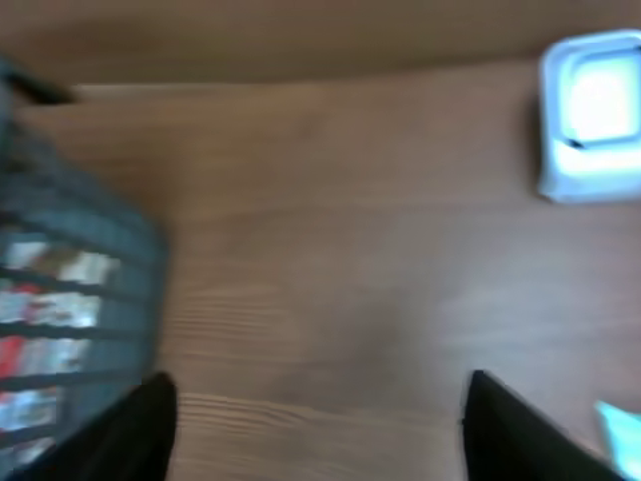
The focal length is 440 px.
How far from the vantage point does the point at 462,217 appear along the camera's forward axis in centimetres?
44.8

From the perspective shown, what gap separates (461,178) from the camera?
45.9cm

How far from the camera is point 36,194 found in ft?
0.976

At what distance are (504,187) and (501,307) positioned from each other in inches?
4.83

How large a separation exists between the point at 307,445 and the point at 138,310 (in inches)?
8.55

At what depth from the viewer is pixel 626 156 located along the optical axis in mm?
365

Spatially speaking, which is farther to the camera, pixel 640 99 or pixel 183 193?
pixel 183 193

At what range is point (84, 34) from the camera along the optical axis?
0.511 meters

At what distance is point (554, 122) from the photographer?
379 mm

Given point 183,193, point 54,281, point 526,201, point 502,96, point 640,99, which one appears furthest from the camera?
point 183,193

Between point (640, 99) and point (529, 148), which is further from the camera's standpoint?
point (529, 148)

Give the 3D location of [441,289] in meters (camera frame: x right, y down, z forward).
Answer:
(0.121, 0.049, 0.436)

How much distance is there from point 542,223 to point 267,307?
0.294 meters

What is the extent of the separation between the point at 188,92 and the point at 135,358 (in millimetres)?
350

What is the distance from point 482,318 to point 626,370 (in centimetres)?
12.5

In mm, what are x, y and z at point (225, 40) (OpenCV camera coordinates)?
(-109, -229, 494)

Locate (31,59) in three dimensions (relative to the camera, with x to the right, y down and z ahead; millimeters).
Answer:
(-387, -242, 569)

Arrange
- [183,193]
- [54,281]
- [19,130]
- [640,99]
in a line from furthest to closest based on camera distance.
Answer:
[183,193], [640,99], [54,281], [19,130]

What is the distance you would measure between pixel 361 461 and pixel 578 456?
39.5 cm

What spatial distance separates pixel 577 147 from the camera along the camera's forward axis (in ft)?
1.227

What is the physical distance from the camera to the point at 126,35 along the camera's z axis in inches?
19.89

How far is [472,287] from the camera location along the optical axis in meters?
0.429

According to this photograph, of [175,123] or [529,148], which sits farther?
[175,123]
